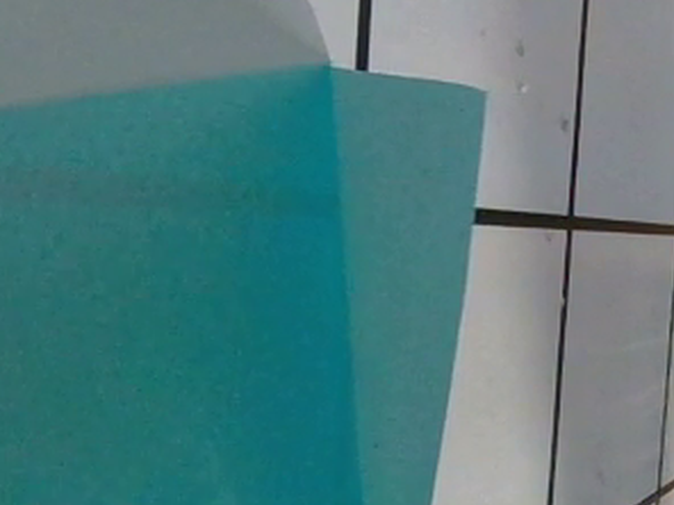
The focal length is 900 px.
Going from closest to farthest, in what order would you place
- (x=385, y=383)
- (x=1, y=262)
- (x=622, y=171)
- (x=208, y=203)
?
(x=1, y=262), (x=208, y=203), (x=385, y=383), (x=622, y=171)

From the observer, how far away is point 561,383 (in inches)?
9.89

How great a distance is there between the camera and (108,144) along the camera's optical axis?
12.5cm

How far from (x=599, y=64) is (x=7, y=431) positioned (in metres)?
0.199

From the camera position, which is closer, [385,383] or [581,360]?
[385,383]

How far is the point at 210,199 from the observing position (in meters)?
0.141

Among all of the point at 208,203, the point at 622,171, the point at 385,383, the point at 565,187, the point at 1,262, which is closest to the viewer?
the point at 1,262

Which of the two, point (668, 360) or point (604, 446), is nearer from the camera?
point (604, 446)

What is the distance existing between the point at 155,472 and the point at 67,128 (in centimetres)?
5.2

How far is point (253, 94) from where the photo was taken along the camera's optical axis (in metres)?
0.147

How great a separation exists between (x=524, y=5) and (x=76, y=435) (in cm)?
14.9

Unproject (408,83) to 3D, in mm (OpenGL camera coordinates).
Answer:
(14, 34, -180)

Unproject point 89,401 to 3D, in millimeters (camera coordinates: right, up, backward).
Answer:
(-34, -21, -126)

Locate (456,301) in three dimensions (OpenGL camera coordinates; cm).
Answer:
(2.7, -1.1, -20.1)

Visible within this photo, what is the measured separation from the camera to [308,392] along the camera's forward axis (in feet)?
0.534

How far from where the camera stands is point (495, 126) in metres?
0.210

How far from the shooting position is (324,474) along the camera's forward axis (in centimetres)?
16.8

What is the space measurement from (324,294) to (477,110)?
64 millimetres

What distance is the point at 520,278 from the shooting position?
226 millimetres

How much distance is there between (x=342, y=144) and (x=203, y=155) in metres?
0.034

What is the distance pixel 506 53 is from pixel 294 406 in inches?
4.01

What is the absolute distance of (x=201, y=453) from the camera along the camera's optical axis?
143 mm
